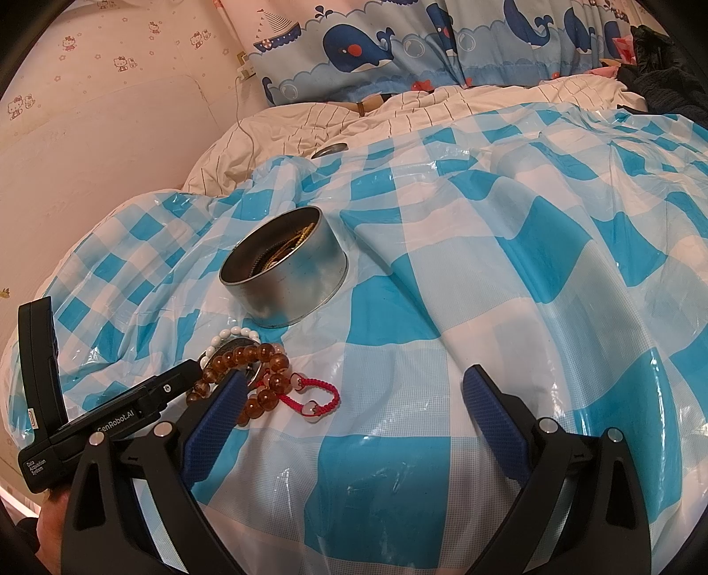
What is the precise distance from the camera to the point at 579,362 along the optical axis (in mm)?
70

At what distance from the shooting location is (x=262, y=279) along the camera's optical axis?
0.461 feet

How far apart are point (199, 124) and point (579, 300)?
3.368ft

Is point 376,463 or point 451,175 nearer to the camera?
point 376,463

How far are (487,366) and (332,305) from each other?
0.290 ft

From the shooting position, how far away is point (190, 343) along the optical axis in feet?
0.57

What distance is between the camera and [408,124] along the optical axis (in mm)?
452

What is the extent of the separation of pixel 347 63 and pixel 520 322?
32.96 inches

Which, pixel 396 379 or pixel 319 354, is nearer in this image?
pixel 396 379

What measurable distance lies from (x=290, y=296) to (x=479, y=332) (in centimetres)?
10.0

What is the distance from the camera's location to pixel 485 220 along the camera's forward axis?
0.433 ft

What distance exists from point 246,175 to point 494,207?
22.92 inches

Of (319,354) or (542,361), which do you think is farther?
(319,354)

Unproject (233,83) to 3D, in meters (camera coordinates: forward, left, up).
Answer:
(0.637, 0.408, 0.715)

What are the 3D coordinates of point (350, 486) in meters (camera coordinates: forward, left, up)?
(0.077, 0.002, -0.063)

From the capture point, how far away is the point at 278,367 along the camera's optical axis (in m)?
0.12

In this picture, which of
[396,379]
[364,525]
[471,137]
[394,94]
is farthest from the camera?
[394,94]

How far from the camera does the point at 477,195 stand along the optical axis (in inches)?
6.02

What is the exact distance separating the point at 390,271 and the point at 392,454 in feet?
0.31

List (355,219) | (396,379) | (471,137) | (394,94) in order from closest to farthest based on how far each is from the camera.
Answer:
(396,379)
(355,219)
(471,137)
(394,94)

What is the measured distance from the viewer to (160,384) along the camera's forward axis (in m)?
0.11

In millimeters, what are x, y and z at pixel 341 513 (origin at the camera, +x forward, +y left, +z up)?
(70, 5, -71)

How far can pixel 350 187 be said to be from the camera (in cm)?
26.3
